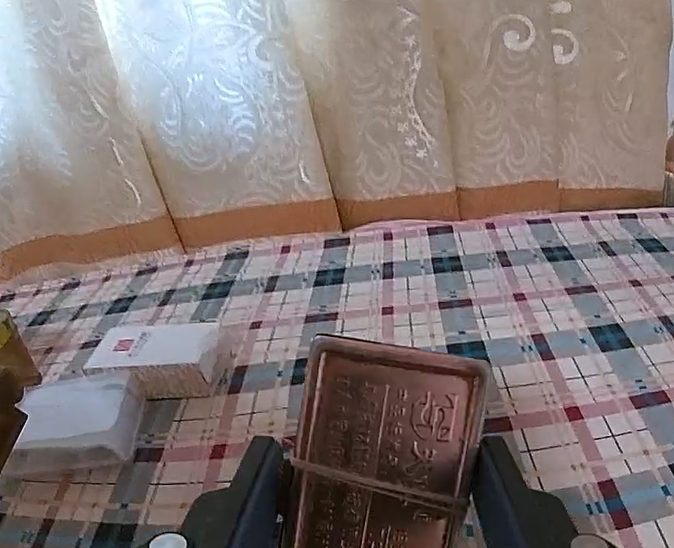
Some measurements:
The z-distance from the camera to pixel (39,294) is 43.5 centimetres.
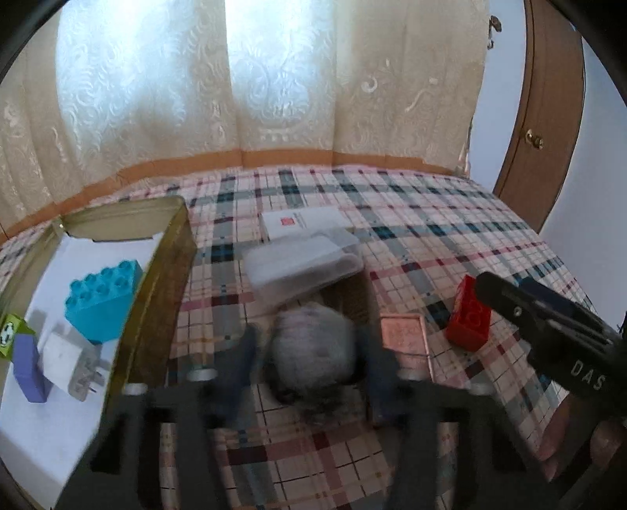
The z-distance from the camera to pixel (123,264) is 12.4 centimetres.
